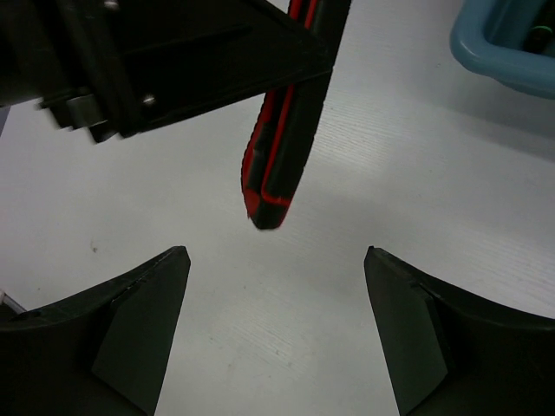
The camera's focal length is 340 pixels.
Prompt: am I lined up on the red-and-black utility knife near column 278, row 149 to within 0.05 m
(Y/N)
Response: Y.

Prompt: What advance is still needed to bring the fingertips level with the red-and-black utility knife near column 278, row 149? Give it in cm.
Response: Looks like 3.8 cm.

